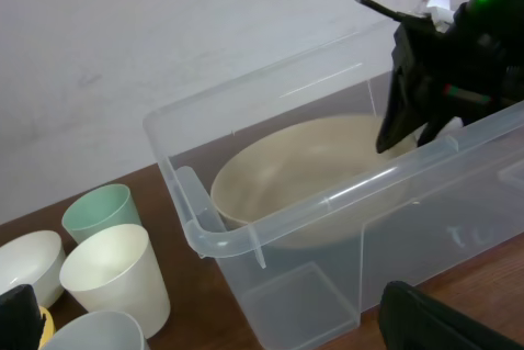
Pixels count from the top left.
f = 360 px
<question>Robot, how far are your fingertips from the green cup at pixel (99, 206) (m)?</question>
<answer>0.33</answer>
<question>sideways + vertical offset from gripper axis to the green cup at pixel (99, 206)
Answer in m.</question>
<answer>left by 0.13; down by 0.14</answer>
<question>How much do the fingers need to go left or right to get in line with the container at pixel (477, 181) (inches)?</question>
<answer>right by 7</answer>
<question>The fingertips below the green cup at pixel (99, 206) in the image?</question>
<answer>yes</answer>
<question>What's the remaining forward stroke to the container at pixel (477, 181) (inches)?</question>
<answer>5</answer>
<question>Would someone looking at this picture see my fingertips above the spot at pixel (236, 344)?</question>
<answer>yes</answer>
